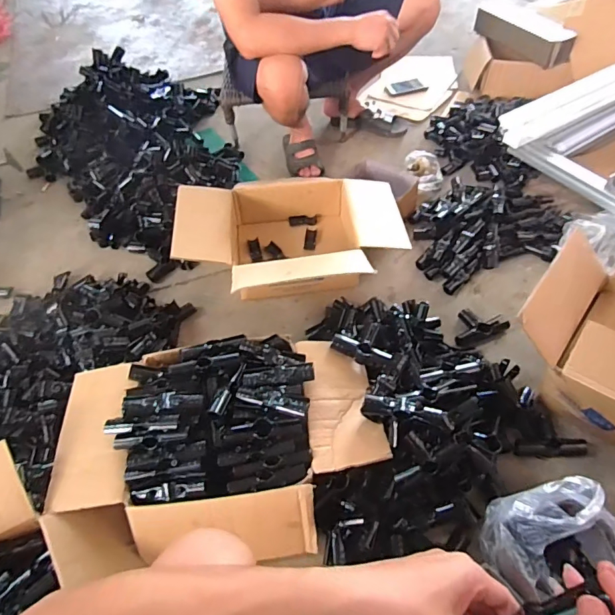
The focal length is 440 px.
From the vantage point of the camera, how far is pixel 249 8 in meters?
1.075

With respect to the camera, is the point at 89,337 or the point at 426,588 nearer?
the point at 426,588

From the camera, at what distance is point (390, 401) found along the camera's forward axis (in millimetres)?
761

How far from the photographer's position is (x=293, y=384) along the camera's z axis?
79.3cm

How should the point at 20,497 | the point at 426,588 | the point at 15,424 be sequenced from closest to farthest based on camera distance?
1. the point at 426,588
2. the point at 20,497
3. the point at 15,424

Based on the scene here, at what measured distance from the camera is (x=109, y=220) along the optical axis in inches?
50.00

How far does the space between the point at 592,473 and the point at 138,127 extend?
1.629 m

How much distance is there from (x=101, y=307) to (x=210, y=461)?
0.528m

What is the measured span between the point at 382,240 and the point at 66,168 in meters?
1.122

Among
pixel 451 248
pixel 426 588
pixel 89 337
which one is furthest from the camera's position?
pixel 451 248

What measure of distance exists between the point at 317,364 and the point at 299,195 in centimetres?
58.8

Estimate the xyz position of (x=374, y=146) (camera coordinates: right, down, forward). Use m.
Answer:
(0.244, -0.589, 1.614)

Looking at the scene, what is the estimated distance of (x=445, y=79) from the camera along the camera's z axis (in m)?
1.872

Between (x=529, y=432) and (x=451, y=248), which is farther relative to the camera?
(x=451, y=248)

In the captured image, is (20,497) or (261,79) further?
(261,79)

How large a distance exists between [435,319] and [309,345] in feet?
1.037

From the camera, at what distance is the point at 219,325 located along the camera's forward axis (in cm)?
109.3

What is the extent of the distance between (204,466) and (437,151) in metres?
1.273

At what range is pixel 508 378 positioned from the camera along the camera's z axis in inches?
35.02

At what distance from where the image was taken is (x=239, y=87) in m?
1.412

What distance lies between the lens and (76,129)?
1.508m

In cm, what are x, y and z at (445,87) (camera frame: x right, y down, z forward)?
(56.7, -90.4, 181.7)

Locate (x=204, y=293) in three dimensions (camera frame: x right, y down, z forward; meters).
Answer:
(-0.273, -0.038, 1.174)
